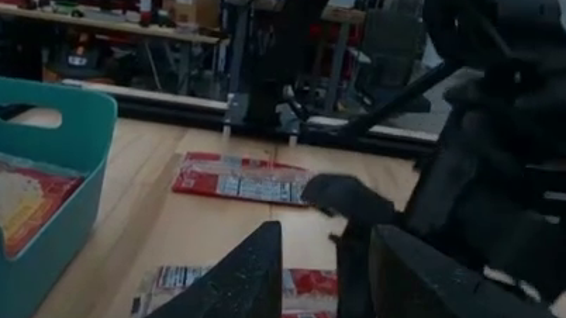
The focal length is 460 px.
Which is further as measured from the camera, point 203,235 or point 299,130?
point 299,130

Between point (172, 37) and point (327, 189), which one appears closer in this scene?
point (327, 189)

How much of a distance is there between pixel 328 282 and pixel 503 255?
0.183 m

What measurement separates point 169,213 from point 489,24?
1.160 feet

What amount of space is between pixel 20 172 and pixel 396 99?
0.559 metres

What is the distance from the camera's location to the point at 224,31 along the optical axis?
293.8 cm

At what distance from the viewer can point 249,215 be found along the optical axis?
0.510 m

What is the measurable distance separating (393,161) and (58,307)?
22.75 inches

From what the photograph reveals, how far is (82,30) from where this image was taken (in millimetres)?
2922

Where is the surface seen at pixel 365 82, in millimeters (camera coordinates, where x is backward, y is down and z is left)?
(-3543, -595, -639)

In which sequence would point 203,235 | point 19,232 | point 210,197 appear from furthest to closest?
point 210,197 → point 203,235 → point 19,232

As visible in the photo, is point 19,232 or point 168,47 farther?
point 168,47

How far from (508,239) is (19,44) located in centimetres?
311.5

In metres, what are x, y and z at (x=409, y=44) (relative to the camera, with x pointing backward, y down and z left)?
(-3.498, -0.882, -0.968)

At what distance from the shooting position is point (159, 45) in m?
3.126

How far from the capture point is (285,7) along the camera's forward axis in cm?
61.6

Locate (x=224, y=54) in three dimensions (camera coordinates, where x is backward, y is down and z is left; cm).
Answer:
(-311.6, -71.2, 39.7)

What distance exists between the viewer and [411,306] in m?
0.077

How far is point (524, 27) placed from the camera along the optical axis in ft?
0.916

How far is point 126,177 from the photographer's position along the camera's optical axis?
21.50 inches

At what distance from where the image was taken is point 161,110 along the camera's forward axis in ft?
2.542

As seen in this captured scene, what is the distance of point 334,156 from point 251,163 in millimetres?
163

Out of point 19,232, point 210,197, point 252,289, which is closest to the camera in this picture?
point 252,289
